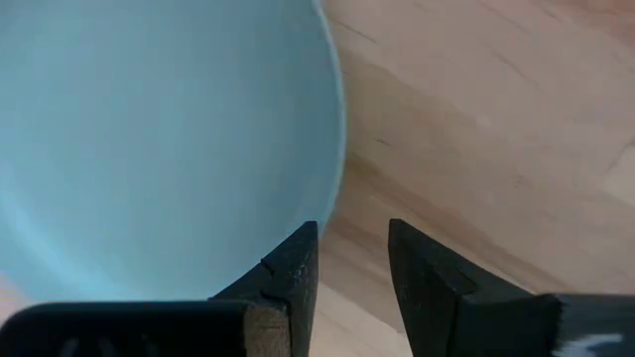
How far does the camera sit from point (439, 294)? 0.069 m.
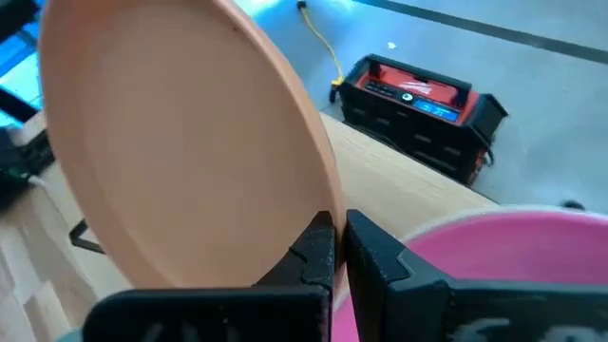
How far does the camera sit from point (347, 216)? 0.100 m.
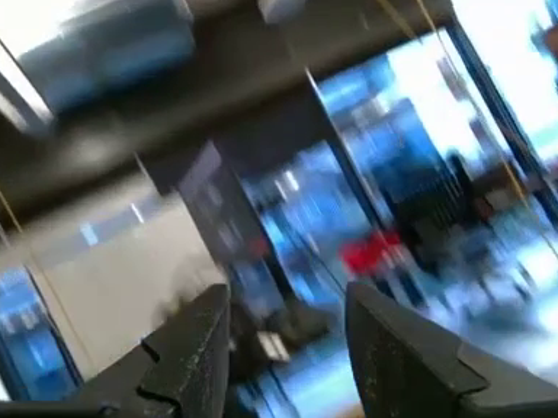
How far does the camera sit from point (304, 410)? 3.242 m.
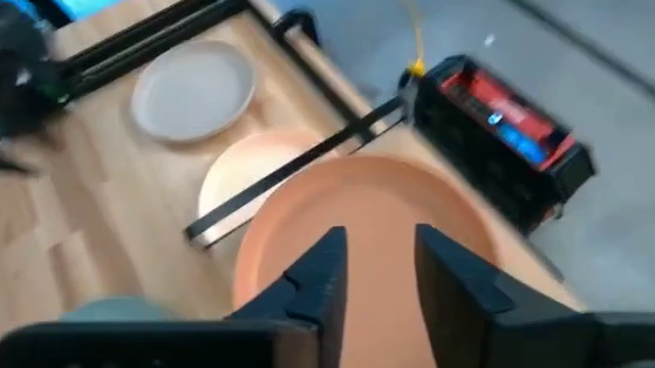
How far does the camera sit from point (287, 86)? 0.568 m.
